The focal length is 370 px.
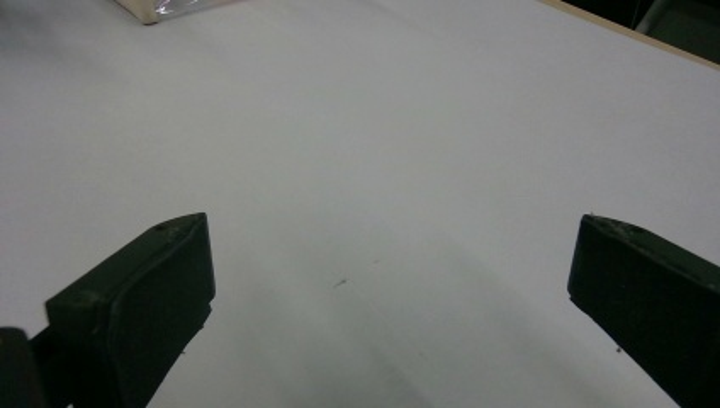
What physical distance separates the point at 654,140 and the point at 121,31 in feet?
1.258

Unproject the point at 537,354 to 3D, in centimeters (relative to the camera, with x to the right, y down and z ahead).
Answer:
(7.1, 6.0, 14.6)

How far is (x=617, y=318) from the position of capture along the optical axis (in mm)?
76

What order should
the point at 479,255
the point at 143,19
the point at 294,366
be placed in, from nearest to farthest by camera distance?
the point at 294,366 < the point at 479,255 < the point at 143,19

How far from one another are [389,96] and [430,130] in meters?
0.040

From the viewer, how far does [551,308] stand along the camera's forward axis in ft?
0.524

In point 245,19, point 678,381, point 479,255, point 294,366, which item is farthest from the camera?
point 245,19

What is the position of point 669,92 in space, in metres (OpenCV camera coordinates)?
(0.249, -0.089, 0.294)

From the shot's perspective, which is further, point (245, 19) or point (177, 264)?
point (245, 19)

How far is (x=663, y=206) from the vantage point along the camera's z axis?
208 mm

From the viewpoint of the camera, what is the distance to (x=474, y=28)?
0.331m

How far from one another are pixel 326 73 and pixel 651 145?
0.224 m

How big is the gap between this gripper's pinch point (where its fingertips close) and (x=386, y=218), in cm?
6.9

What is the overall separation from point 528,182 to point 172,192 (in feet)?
0.620

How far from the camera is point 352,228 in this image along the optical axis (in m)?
0.176

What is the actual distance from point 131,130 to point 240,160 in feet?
0.213

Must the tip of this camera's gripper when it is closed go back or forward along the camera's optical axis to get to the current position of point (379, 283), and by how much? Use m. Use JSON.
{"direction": "forward", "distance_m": 0.046}

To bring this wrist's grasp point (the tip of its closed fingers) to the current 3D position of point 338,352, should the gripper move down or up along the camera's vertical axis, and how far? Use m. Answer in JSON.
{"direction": "down", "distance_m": 0.050}

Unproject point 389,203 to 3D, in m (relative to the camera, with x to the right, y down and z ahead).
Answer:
(0.015, 0.000, 0.188)

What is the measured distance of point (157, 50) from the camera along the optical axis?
10.06 inches

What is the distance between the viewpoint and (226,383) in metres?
0.128

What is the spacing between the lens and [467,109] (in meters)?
0.248

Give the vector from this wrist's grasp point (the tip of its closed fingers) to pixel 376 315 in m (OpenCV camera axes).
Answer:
(-0.002, 0.039, 0.037)

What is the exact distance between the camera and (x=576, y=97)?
273mm

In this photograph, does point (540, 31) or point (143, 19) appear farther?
point (540, 31)

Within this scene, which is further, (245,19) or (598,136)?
(245,19)

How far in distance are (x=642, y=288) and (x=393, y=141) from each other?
16.1cm
